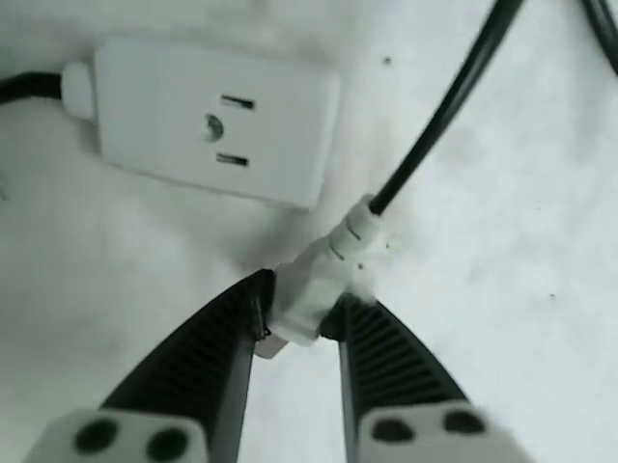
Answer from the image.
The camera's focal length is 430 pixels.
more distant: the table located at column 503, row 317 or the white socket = table
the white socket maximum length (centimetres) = 6
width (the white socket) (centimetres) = 3
